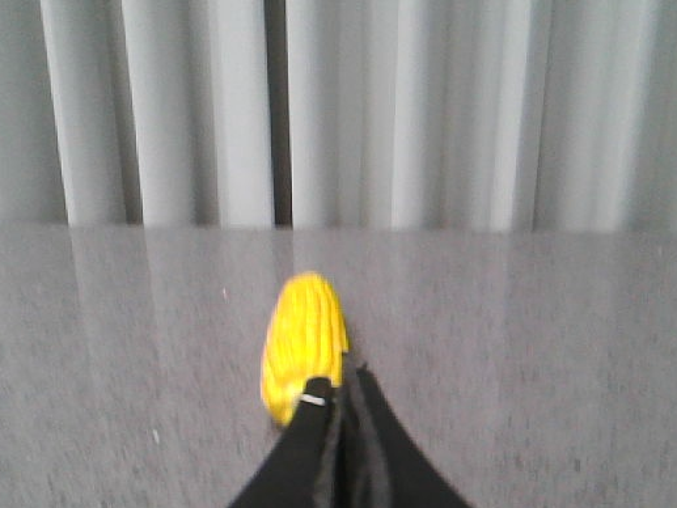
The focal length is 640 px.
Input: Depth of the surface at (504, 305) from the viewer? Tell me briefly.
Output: The surface at (504, 305) is at a depth of 52.6 centimetres.
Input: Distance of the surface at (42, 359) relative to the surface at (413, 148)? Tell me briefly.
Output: The surface at (413, 148) and the surface at (42, 359) are 41.8 centimetres apart.
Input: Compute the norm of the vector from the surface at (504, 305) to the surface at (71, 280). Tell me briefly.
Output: The surface at (504, 305) and the surface at (71, 280) sit about 38.0 centimetres from each other.
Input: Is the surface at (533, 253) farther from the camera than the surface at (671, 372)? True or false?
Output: true
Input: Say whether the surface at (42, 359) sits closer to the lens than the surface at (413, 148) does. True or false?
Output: true
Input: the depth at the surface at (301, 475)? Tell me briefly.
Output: The z-distance from the camera to the surface at (301, 475) is 8.0 centimetres.
